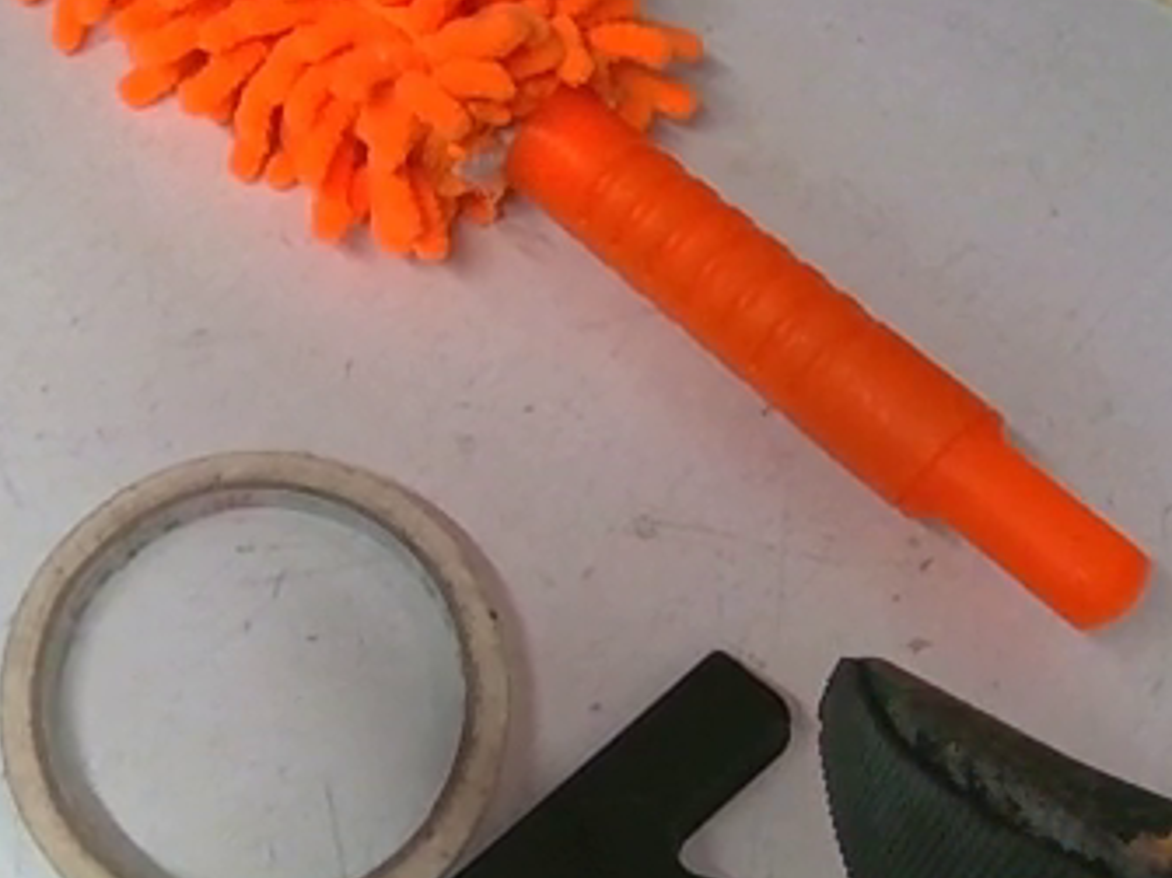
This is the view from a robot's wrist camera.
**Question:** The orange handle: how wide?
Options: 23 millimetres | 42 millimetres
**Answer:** 23 millimetres

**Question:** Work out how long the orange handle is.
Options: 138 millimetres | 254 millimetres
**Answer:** 138 millimetres

